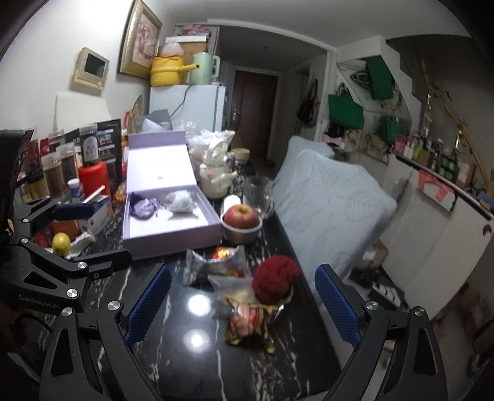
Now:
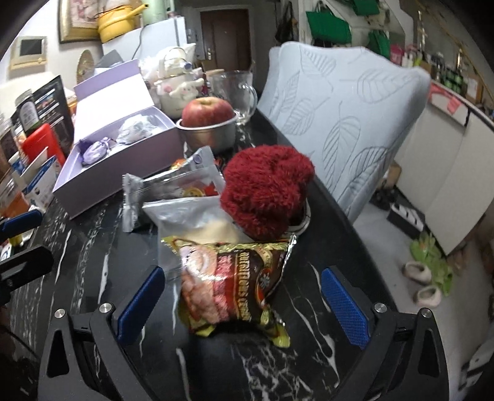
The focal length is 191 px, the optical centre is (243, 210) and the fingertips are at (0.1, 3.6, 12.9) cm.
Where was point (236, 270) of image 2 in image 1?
[258, 314]
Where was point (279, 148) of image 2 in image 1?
[282, 259]
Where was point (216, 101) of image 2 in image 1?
[250, 212]
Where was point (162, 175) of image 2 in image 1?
[217, 260]
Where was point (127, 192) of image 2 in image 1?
[189, 262]
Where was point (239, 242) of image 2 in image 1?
[257, 303]
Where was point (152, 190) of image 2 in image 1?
[210, 267]
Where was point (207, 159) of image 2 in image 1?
[242, 255]
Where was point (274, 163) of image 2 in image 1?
[279, 270]
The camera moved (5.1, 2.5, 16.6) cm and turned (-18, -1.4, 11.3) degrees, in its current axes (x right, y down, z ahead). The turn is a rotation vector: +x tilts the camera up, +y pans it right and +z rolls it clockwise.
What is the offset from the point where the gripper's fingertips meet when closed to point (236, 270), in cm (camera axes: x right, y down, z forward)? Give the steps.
In image 1: (258, 314)
Lens distortion: too large to triangulate
Estimated depth ≈ 10.4 cm
Right of the camera = (x − centre x) × depth ÷ focal length = (236 − 243) × 10.4 ÷ 191 = -0.4 cm
Down from the camera = (y − centre y) × depth ÷ focal length = (270 − 210) × 10.4 ÷ 191 = 3.3 cm
Offset = (right, down, depth) − fingertips = (-0.4, 3.3, 10.4) − (0.1, 3.6, 12.9) = (-0.5, -0.3, -2.5) cm
Is that point where the fingertips would close? yes
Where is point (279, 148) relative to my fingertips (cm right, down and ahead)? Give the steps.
In image 1: (282, 259)
Lens distortion: too large to triangulate
Estimated depth ≈ 16.7 cm
Right of the camera ≈ 3.3 cm
Down from the camera ≈ -5.7 cm
Offset = (right, down, depth) − fingertips = (3.3, -5.7, 16.7) − (0.1, 3.6, 12.9) = (3.2, -9.3, 3.8) cm
Is that point where the fingertips would close? no
